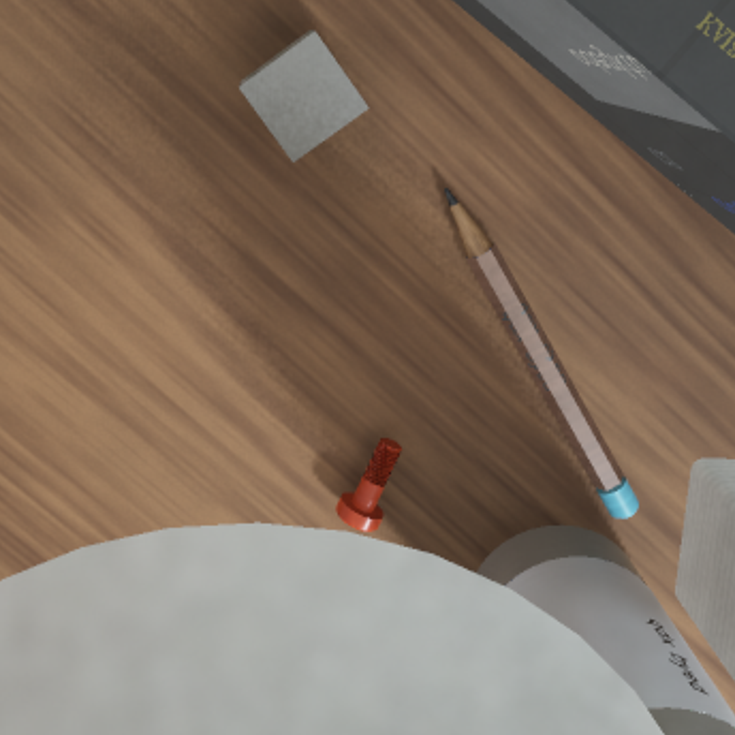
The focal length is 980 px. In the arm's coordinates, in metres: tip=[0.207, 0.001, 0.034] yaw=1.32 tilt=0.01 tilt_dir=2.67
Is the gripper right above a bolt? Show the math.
Bolt: at (370, 490)
Where the gripper would land: (261, 285)
Offset right in the image ≈ 0.028 m
Offset up in the image ≈ -0.049 m
Image right, in the arm's axes = (cos(yaw), sin(yaw)) = (cos(1.32), sin(1.32)) = (0.248, 0.969)
Image up, in the arm's axes = (-sin(yaw), cos(yaw)) = (-0.969, 0.248)
Move = offset right · image right + offset up · image up = 0.028 · (0.248, 0.969) + (-0.049) · (-0.969, 0.248) = (0.054, 0.015) m
Target = tip + move = (0.207, 0.001) + (0.054, 0.015) = (0.261, 0.016) m
Length of the move = √(0.054² + 0.015²) = 0.056 m
Lined up (within 0.02 m)? 0.056 ≥ 0.02, so no
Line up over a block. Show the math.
Block: at (302, 95)
Where the gripper would land: (261, 285)
Offset right in the image ≈ 0.008 m
Offset up in the image ≈ 0.048 m
Image right, in the arm's axes = (cos(yaw), sin(yaw)) = (cos(1.32), sin(1.32)) = (0.248, 0.969)
Image up, in the arm's axes = (-sin(yaw), cos(yaw)) = (-0.969, 0.248)
Move = offset right · image right + offset up · image up = 0.008 · (0.248, 0.969) + 0.048 · (-0.969, 0.248) = (-0.045, 0.020) m
Target = tip + move = (0.207, 0.001) + (-0.045, 0.020) = (0.162, 0.021) m
Length of the move = √((-0.045)² + 0.020²) = 0.049 m
Lined up already (within 0.02 m)? 0.049 ≥ 0.02, so no
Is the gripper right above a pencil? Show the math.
Pencil: at (543, 364)
Where the gripper would land: (261, 285)
Offset right in the image ≈ 0.067 m
Offset up in the image ≈ -0.016 m
Image right, in the arm's axes = (cos(yaw), sin(yaw)) = (cos(1.32), sin(1.32)) = (0.248, 0.969)
Image up, in the arm's axes = (-sin(yaw), cos(yaw)) = (-0.969, 0.248)
Move = offset right · image right + offset up · image up = 0.067 · (0.248, 0.969) + (-0.016) · (-0.969, 0.248) = (0.032, 0.061) m
Target = tip + move = (0.207, 0.001) + (0.032, 0.061) = (0.239, 0.062) m
Length of the move = √(0.032² + 0.061²) = 0.069 m
Lined up (within 0.02 m)? 0.069 ≥ 0.02, so no
